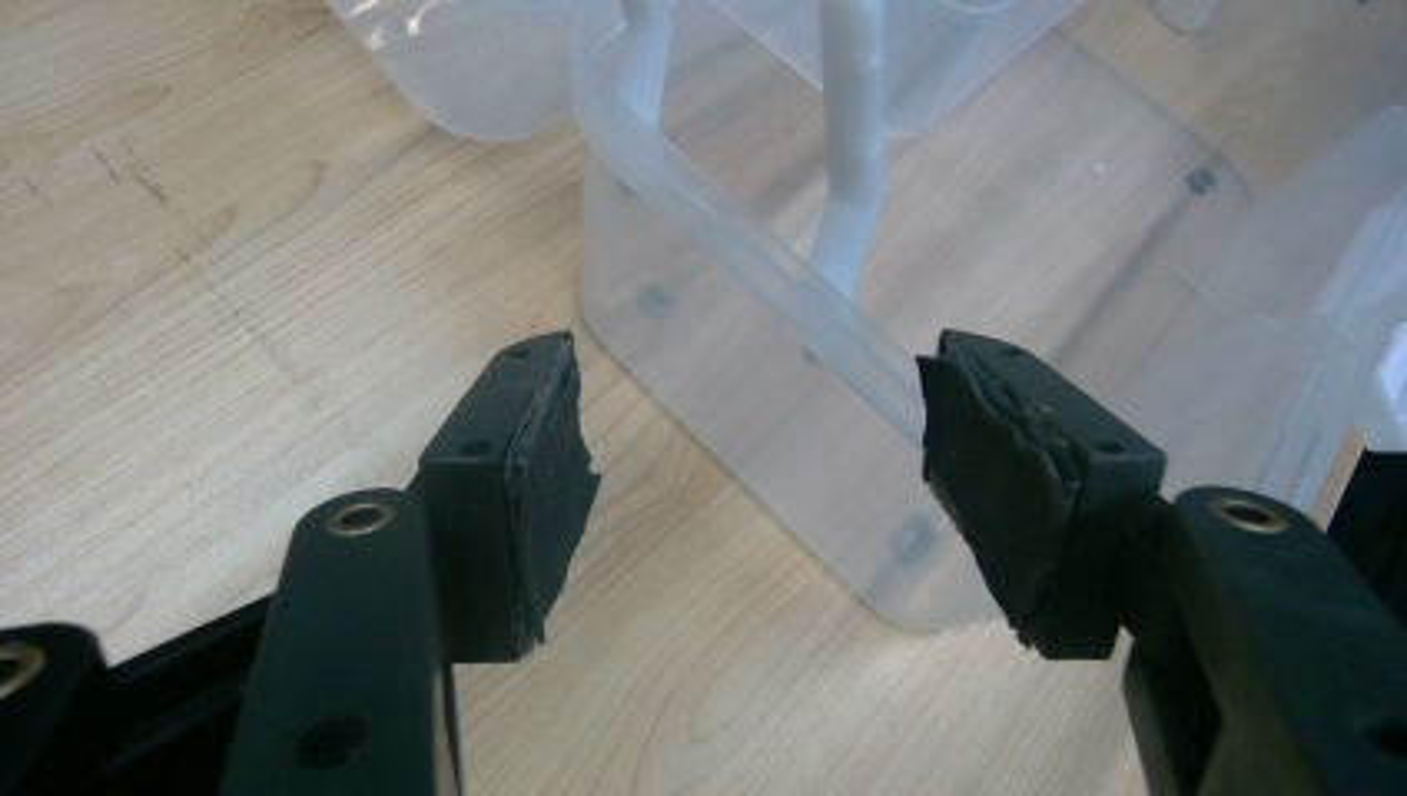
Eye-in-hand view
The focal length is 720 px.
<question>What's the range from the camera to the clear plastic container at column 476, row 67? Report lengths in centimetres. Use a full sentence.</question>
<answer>The clear plastic container at column 476, row 67 has a depth from the camera of 28.3 cm.</answer>
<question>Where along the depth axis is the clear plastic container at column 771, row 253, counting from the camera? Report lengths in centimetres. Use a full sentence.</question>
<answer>From the look of it, the clear plastic container at column 771, row 253 is 14.4 cm from the camera.</answer>
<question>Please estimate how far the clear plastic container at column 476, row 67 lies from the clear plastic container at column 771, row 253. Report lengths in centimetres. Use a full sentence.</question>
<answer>The actual distance between the clear plastic container at column 476, row 67 and the clear plastic container at column 771, row 253 is close to 20.1 cm.</answer>
